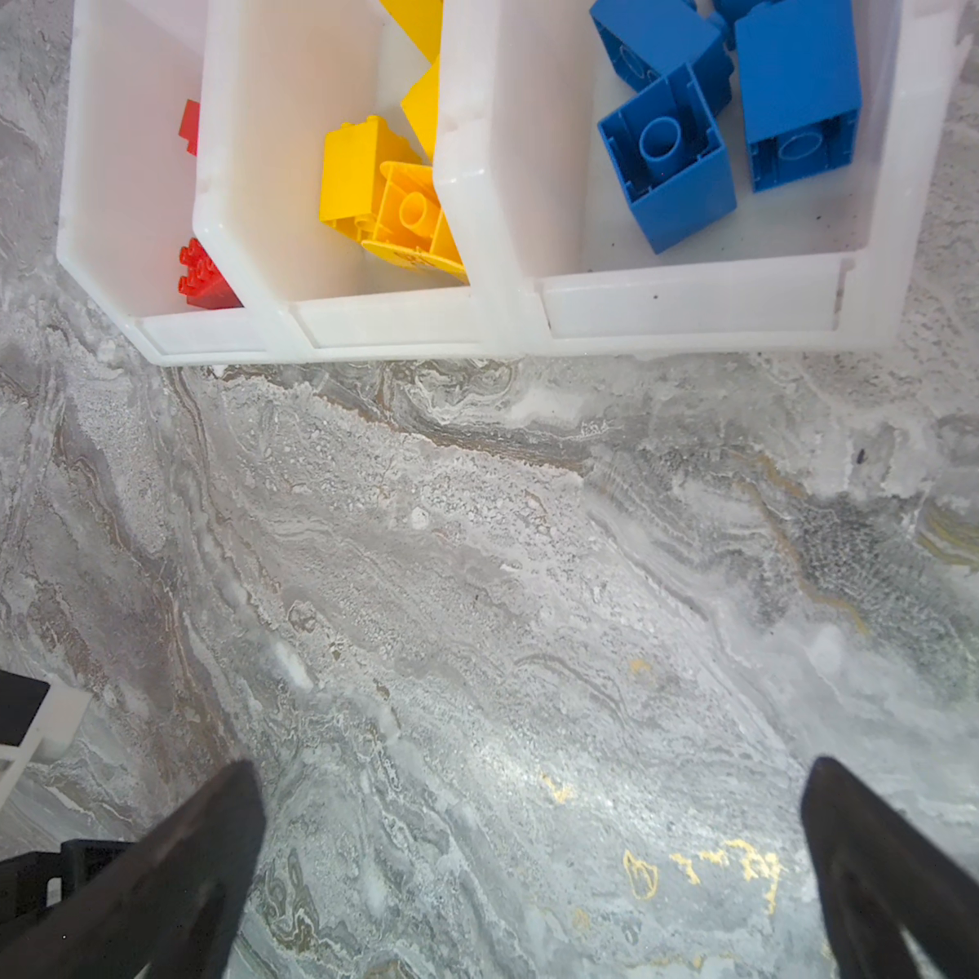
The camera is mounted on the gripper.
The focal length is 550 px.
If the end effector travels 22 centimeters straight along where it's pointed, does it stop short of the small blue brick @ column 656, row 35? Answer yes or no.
No
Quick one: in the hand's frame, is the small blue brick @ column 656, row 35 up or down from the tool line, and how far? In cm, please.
12.8 up
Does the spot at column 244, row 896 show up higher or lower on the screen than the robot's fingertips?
Lower
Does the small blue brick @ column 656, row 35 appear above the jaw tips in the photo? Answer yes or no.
Yes
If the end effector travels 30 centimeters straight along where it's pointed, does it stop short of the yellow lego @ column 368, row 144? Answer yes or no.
No
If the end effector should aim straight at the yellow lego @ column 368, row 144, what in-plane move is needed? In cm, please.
6.7 to the left, then 10.1 up
